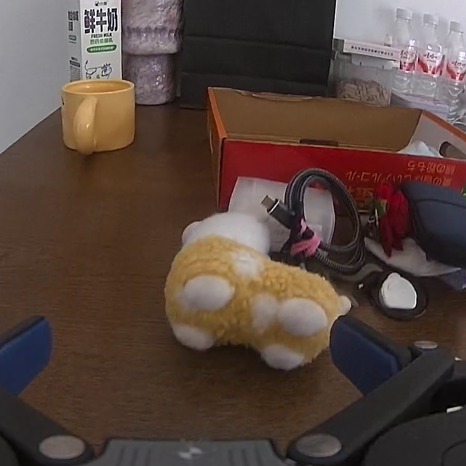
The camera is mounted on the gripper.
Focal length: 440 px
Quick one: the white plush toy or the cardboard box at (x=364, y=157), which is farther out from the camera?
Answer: The cardboard box.
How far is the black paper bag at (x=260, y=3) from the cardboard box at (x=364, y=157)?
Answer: 0.415m.
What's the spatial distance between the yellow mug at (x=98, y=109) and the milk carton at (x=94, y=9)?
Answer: 0.236m.
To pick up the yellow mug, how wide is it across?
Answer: 0.092m.
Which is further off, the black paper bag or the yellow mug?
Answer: The black paper bag.
